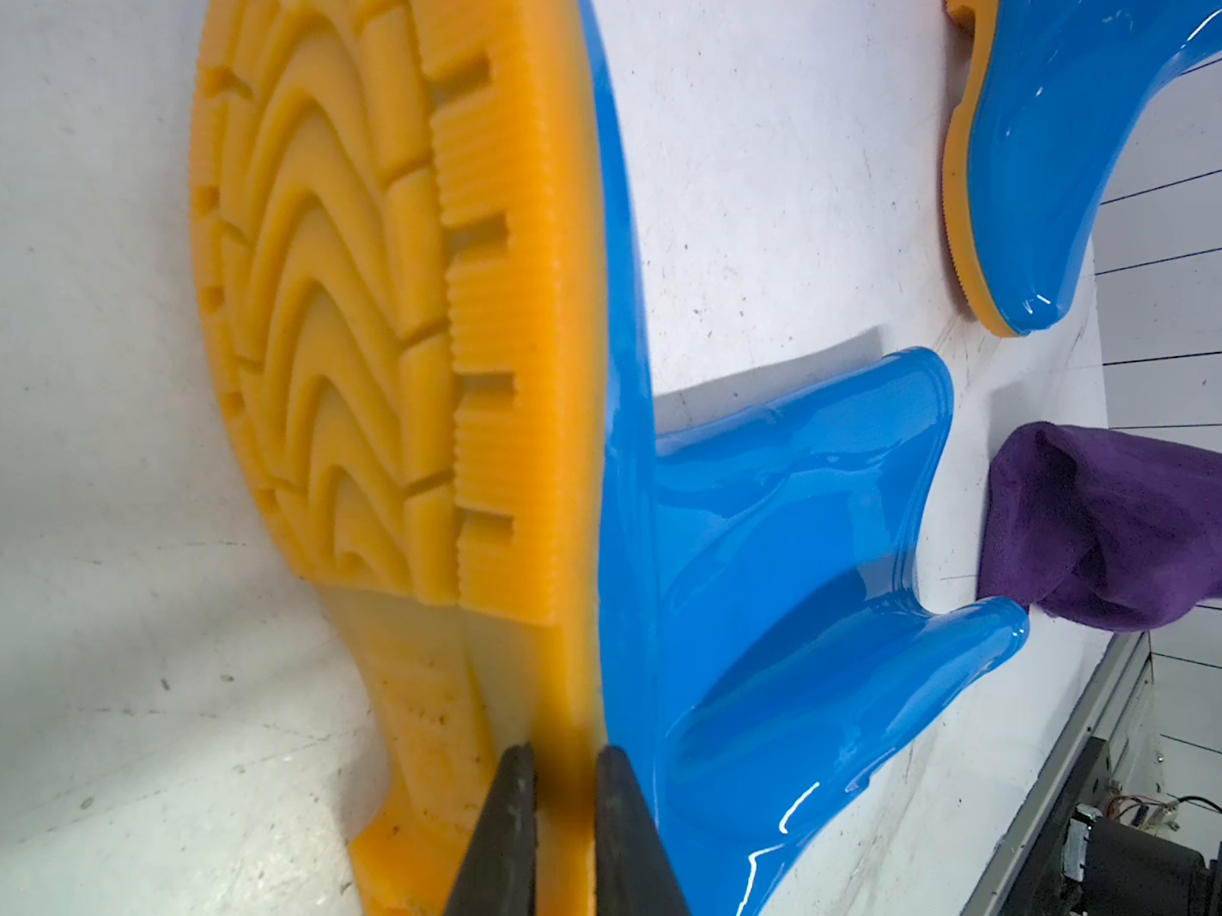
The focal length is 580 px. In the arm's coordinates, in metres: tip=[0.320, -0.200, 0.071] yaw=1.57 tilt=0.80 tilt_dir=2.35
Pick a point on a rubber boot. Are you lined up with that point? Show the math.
Rubber boot: pixel (1093, 11)
Going straight down, the gripper lands at: (543, 769)
Error right in the picture ≈ 0.311 m
Error up in the picture ≈ 0.255 m
Picture right, in the arm's axes = (cos(yaw), sin(yaw)) = (cos(1.57), sin(1.57)) = (0.001, 1.000)
Picture up, in the arm's axes = (-sin(yaw), cos(yaw)) = (-1.000, 0.001)
Move = error right * picture right + error up * picture up = 0.311 * (0.001, 1.000) + 0.255 * (-1.000, 0.001) = (-0.255, 0.311) m
Goal = tip + move = (0.320, -0.200) + (-0.255, 0.311) = (0.065, 0.111) m
Distance to move = sqrt((-0.255)^2 + 0.311^2) = 0.402 m
Lined up (within 0.02 m)? 0.402 >= 0.02, so no
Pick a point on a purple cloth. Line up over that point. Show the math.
Purple cloth: pixel (1133, 526)
Going straight down, the gripper lands at: (543, 769)
Error right in the picture ≈ 0.381 m
Error up in the picture ≈ 0.021 m
Picture right, in the arm's axes = (cos(yaw), sin(yaw)) = (cos(1.57), sin(1.57)) = (0.001, 1.000)
Picture up, in the arm's axes = (-sin(yaw), cos(yaw)) = (-1.000, 0.001)
Move = error right * picture right + error up * picture up = 0.381 * (0.001, 1.000) + 0.021 * (-1.000, 0.001) = (-0.021, 0.381) m
Goal = tip + move = (0.320, -0.200) + (-0.021, 0.381) = (0.299, 0.181) m
Distance to move = sqrt((-0.021)^2 + 0.381^2) = 0.382 m
Lined up before the move (within 0.02 m)? 0.382 >= 0.02, so no
